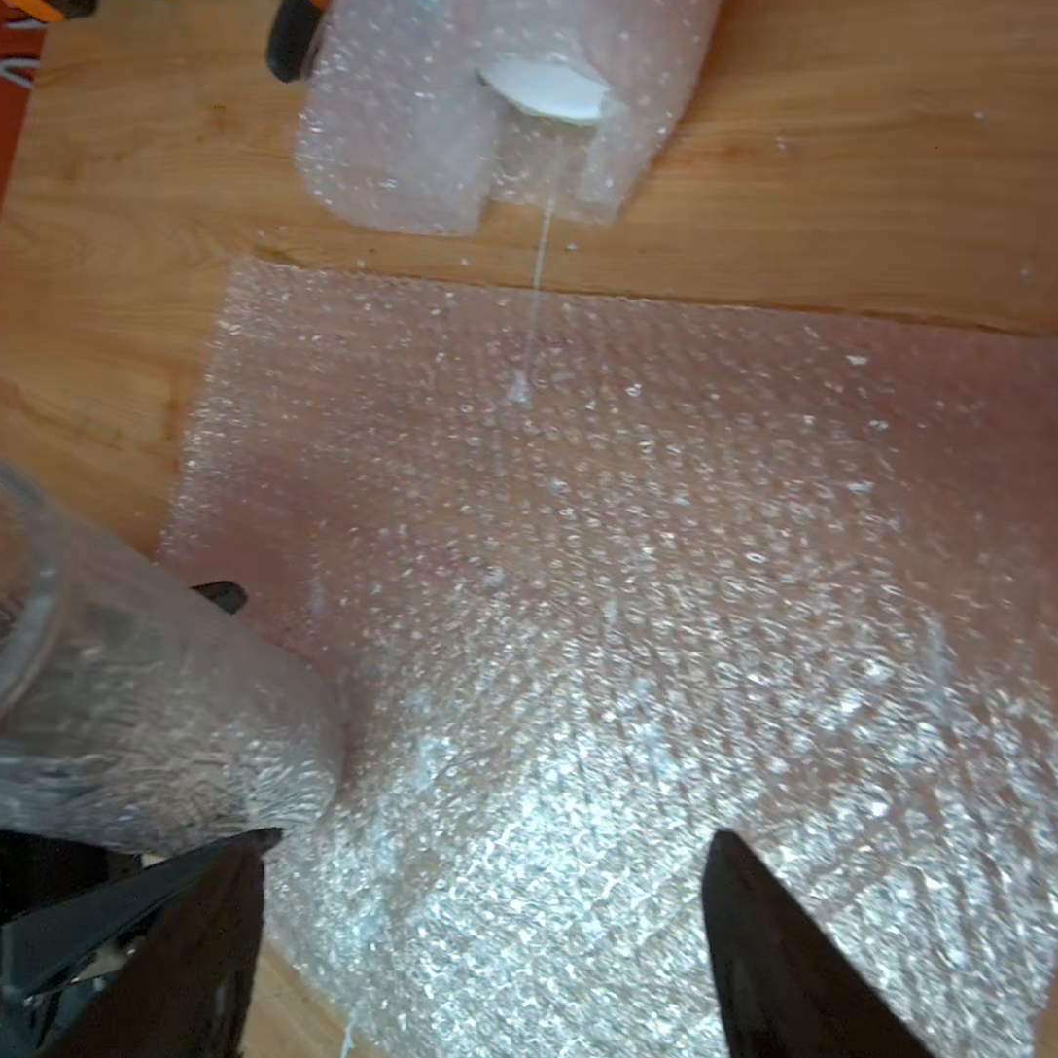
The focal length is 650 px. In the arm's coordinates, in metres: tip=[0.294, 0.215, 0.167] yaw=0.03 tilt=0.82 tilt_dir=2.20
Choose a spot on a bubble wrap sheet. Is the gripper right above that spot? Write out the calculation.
Bubble wrap sheet: pixel (685, 571)
Where the gripper would land: (718, 733)
Gap right in the picture: about -0.009 m
Gap up in the picture: about 0.052 m
Picture right, in the arm's axes = (cos(yaw), sin(yaw)) = (cos(0.03), sin(0.03)) = (1.000, 0.030)
Picture up, in the arm's axes = (-sin(yaw), cos(yaw)) = (-0.030, 1.000)
Move = gap right * picture right + gap up * picture up = -0.009 * (1.000, 0.030) + 0.052 * (-0.030, 1.000) = (-0.011, 0.052) m
Goal = tip + move = (0.294, 0.215) + (-0.011, 0.052) = (0.283, 0.267) m
Distance to move = sqrt((-0.011)^2 + 0.052^2) = 0.053 m
Lined up (within 0.02 m)? 0.053 >= 0.02, so no
